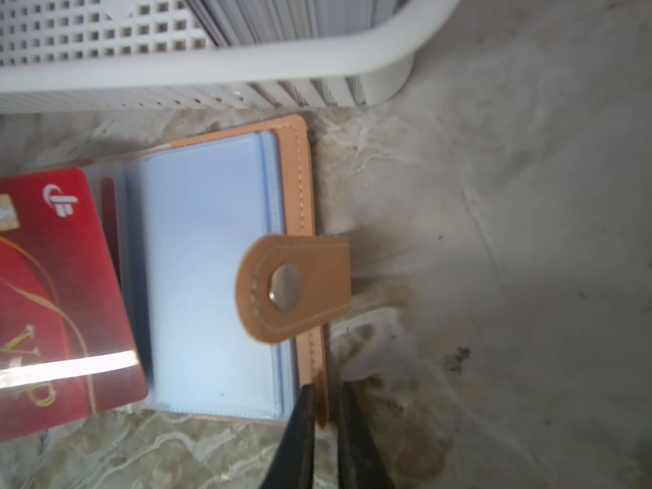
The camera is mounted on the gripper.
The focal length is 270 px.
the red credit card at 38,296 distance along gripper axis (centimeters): 1.8
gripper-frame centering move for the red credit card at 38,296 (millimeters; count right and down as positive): [-107, -26]
